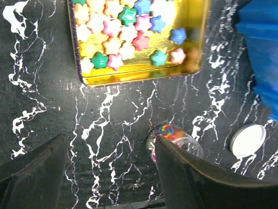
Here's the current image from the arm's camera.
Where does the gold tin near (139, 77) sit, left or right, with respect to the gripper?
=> Right.
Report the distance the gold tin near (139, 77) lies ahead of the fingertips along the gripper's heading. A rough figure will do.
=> Around 15 cm.
